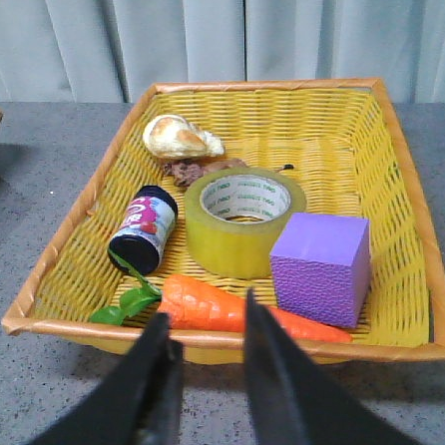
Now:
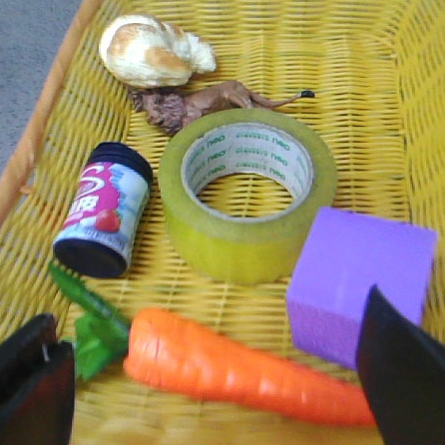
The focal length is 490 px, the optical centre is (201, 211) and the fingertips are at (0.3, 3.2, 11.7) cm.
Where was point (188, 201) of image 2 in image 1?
[204, 213]
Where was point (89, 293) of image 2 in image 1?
[133, 271]
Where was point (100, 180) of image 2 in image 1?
[143, 205]
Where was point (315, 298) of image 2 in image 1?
[289, 254]
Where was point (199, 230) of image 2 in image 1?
[211, 228]
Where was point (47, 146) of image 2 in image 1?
[104, 191]
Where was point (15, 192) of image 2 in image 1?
[83, 211]
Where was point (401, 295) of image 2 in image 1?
[345, 248]
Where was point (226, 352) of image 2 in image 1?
[229, 298]
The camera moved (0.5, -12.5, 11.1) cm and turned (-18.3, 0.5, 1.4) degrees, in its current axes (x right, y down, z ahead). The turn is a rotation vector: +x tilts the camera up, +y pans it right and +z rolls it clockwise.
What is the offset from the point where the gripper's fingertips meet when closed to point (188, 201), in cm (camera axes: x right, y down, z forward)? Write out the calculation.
In image 1: (204, 213)
Lens distortion: small
Without the rotation = (204, 213) rotated by (18.3, -0.5, -1.4) degrees = (198, 51)
Parallax in y = 51 - 201 = -150 px
Pixels from centre = 51 - 211 = -160 px
Depth = (focal length · move down - pixels from centre · move ahead) / parallax = (490 · (-12.5) - (-160) · 11.1) / (-150) = (-6125 - (-1776)) / (-150) = -4349 / (-150) = 29.0 cm
Right of the camera = (x - centre x) · depth / focal length = (188 - 201) · 29.0 / 490 = -0.8 cm
Down from the camera = (y - centre y) · depth / focal length = (201 - 211) · 29.0 / 490 = -0.6 cm
Offset = (right, down, depth) - fingertips = (-0.8, -0.6, 29.0) - (0.3, 3.2, 11.7) = (-1.1, -3.8, 17.3) cm
Is that point where the fingertips would close? no
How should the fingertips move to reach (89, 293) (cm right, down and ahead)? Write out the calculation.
In image 1: (133, 271)
Lens distortion: small
Without the rotation = (133, 271) rotated by (18.3, -0.5, -1.4) degrees = (127, 115)
Parallax in y = 115 - 293 = -178 px
Pixels from centre = 115 - 211 = -96 px
Depth = (focal length · move down - pixels from centre · move ahead) / parallax = (490 · (-12.5) - (-96) · 11.1) / (-178) = (-6125 - (-1065.6)) / (-178) = -5059.4 / (-178) = 28.4 cm
Right of the camera = (x - centre x) · depth / focal length = (89 - 201) · 28.4 / 490 = -6.5 cm
Down from the camera = (y - centre y) · depth / focal length = (293 - 211) · 28.4 / 490 = 4.8 cm
Offset = (right, down, depth) - fingertips = (-6.5, 4.8, 28.4) - (0.3, 3.2, 11.7) = (-6.8, 1.6, 16.7) cm
Is that point where the fingertips would close? no
